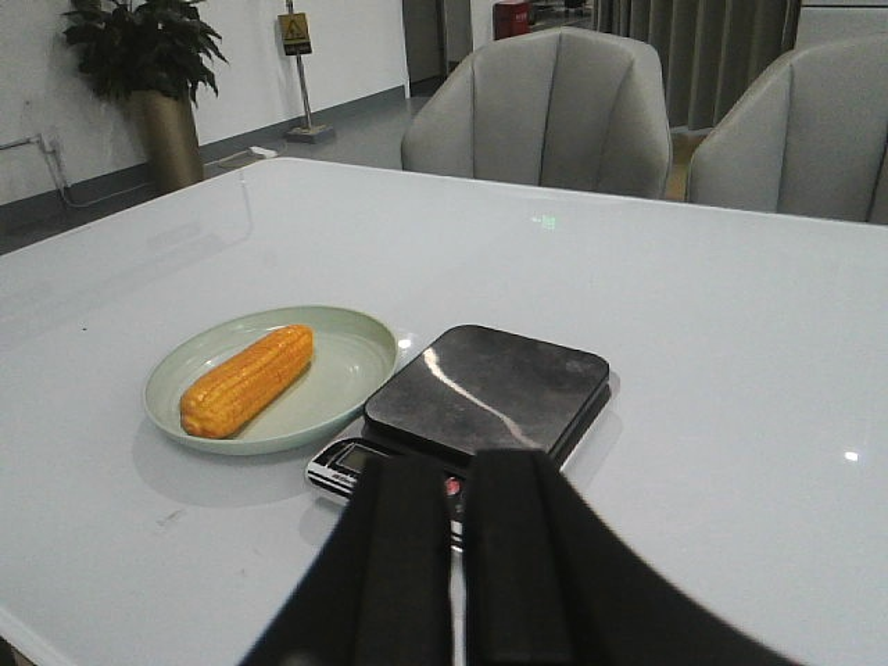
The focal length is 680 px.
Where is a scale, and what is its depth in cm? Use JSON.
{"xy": [486, 387], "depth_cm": 47.5}
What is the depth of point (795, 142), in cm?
103.2
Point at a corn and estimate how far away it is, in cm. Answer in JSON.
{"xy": [217, 405], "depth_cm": 48.1}
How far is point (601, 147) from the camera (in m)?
1.17
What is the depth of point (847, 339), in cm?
57.0
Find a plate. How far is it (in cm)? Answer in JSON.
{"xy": [355, 347], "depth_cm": 59.2}
